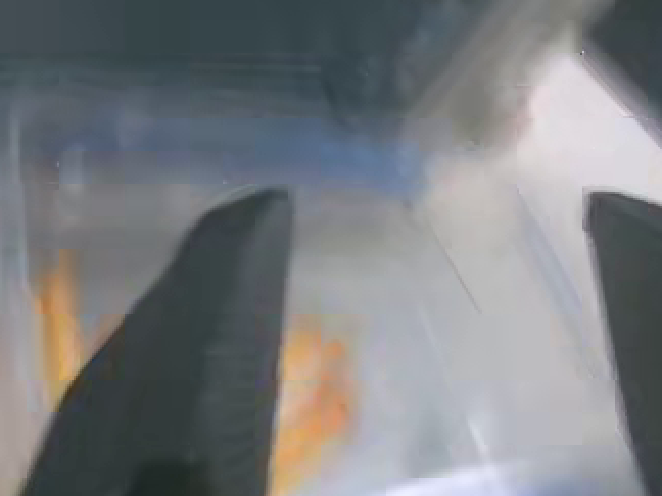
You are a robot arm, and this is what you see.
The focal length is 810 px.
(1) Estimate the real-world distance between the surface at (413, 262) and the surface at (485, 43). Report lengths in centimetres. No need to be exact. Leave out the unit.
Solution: 11
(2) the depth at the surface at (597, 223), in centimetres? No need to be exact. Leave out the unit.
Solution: 10
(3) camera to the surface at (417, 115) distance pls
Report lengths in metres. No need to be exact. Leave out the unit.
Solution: 0.37
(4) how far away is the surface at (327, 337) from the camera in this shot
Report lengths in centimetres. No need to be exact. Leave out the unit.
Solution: 32
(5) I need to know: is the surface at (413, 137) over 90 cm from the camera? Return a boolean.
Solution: false
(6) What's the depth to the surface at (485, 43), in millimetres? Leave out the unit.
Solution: 359
